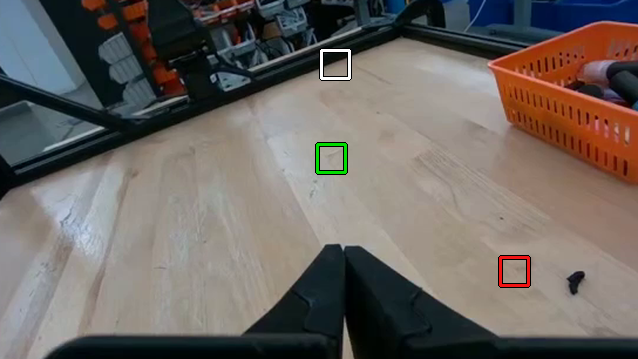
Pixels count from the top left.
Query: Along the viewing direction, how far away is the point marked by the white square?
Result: 0.674 m
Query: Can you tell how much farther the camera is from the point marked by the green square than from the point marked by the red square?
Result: 0.171 m
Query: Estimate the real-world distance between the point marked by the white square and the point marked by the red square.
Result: 0.521 m
